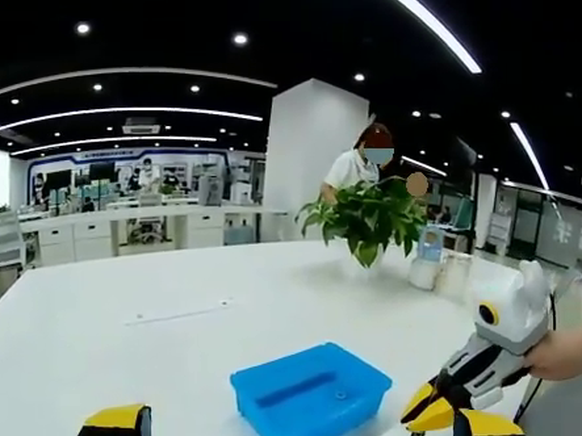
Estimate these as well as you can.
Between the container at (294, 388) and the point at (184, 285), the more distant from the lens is the point at (184, 285).
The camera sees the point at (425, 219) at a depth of seven hundred eighty millimetres.
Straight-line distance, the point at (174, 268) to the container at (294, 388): six hundred thirty-one millimetres.
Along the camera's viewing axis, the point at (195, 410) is two hundred sixty-six millimetres out.
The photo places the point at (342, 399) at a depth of three hundred one millimetres.
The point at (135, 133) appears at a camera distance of four thousand seven hundred eight millimetres.
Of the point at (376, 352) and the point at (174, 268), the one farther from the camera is the point at (174, 268).
